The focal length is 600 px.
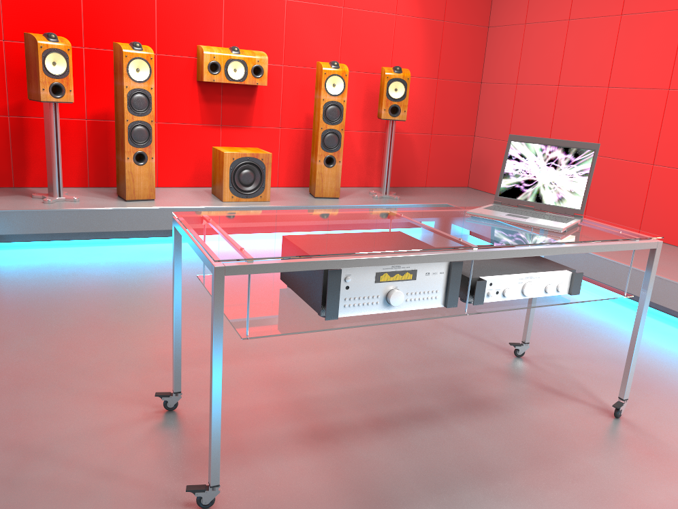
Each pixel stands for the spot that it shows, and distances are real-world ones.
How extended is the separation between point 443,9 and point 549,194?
12.1 ft

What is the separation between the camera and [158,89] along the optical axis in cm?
456

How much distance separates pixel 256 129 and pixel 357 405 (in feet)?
10.7

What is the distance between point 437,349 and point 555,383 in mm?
519

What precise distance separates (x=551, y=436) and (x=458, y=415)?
0.32 metres

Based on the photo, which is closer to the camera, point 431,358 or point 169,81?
point 431,358

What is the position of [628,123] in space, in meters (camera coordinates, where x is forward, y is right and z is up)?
(4.31, 2.07, 0.93)

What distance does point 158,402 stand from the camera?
2.11 m

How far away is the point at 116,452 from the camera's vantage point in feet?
5.95

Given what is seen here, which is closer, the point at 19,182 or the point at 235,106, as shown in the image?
the point at 19,182

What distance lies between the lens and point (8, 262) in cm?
347

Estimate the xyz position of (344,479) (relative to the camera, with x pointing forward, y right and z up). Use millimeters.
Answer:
(1767, 17, -657)

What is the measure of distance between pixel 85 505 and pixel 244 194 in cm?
335

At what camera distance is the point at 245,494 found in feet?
5.48

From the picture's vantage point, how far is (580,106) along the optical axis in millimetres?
4695

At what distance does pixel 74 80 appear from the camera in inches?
170

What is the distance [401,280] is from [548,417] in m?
0.93

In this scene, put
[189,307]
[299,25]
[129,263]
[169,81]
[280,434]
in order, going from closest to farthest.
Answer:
[280,434] < [189,307] < [129,263] < [169,81] < [299,25]

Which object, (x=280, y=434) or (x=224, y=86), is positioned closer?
(x=280, y=434)

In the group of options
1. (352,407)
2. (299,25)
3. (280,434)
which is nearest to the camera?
(280,434)

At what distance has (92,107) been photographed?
14.4ft

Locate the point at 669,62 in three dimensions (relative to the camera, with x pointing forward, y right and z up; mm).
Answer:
(4008, 2191, 1273)

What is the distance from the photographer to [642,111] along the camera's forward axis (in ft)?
13.8
